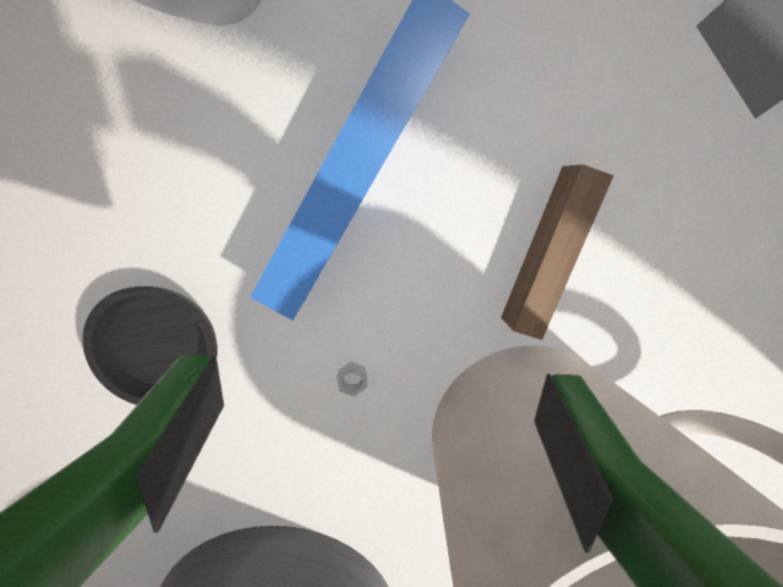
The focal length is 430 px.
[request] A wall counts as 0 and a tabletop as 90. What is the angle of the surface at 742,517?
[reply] About 1 degree.
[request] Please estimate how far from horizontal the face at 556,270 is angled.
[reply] About 0 degrees.
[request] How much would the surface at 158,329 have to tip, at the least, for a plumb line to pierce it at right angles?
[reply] About 0 degrees.
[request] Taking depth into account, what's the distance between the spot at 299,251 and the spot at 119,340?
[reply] About 97 mm.
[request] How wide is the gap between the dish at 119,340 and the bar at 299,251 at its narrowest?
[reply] About 26 mm.
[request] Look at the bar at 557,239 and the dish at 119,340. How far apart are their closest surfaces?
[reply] About 125 mm.
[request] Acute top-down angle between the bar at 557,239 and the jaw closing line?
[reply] About 75 degrees.
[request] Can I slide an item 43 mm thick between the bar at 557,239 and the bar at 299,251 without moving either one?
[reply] Yes.
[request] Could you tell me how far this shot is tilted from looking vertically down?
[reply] About 15 degrees.
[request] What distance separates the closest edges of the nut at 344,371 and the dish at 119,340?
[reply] About 52 mm.
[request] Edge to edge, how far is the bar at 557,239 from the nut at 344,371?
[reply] About 66 mm.
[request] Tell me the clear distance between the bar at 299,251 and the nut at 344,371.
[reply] About 34 mm.
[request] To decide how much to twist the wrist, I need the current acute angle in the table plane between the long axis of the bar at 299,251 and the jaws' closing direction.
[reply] About 62 degrees.
